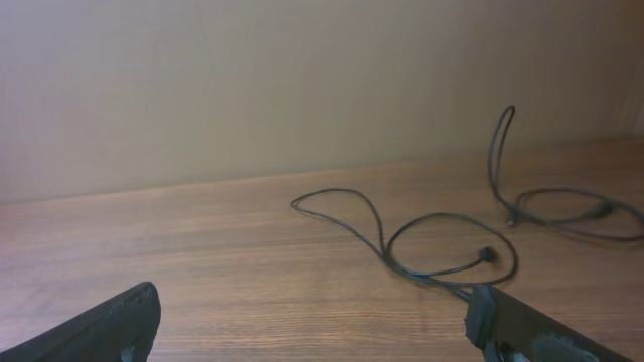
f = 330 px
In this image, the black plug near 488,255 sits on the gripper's right.
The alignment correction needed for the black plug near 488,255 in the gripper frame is 0.184 meters right and 0.152 meters down.
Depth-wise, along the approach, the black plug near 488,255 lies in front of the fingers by 0.218 meters.
